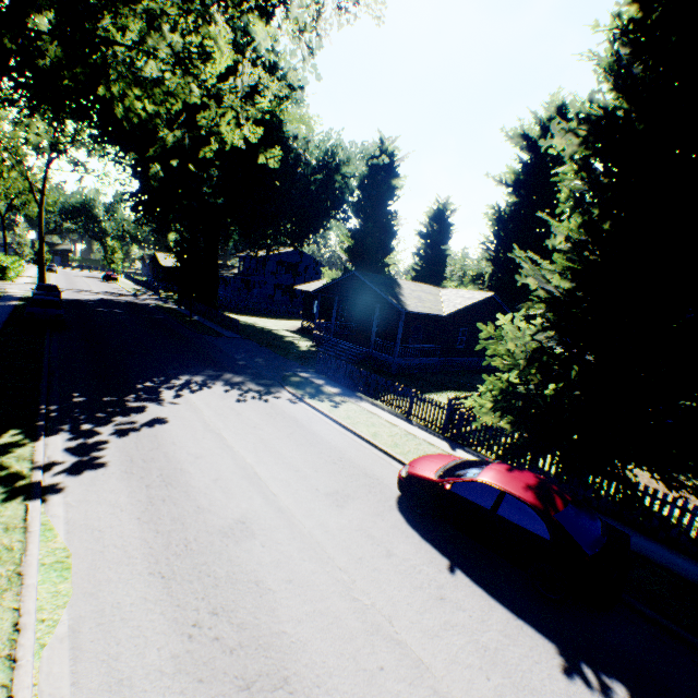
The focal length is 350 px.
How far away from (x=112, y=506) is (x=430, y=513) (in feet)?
23.3

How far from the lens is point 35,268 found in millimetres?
67312

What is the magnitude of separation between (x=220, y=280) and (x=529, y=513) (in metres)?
66.9

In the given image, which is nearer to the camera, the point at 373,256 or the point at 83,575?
the point at 83,575

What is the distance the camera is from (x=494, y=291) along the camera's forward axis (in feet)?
113

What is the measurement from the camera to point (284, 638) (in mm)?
5191

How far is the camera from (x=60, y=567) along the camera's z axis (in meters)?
5.80

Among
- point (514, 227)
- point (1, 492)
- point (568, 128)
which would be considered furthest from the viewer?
point (514, 227)

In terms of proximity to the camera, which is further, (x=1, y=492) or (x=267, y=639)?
(x=1, y=492)

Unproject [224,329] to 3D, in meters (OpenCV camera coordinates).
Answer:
(-11.05, -1.69, 30.89)

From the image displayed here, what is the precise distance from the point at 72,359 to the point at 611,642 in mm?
21169

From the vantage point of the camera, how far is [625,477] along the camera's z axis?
924cm

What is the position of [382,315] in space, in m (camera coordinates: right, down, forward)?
(3.04, -3.04, 31.84)

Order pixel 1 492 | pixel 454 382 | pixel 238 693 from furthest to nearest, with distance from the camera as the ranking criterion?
1. pixel 454 382
2. pixel 1 492
3. pixel 238 693

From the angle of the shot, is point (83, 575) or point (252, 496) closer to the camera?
point (83, 575)

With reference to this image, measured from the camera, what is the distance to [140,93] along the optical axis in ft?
19.1

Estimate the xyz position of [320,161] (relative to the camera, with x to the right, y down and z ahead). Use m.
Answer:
(-2.88, -18.61, 34.72)

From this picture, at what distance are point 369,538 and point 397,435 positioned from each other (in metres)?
5.84

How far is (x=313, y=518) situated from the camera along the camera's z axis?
796 cm

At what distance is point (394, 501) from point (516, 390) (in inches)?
179

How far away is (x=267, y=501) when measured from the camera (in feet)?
27.3

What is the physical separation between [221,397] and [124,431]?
4.33 m

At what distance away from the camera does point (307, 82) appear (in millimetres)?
31109
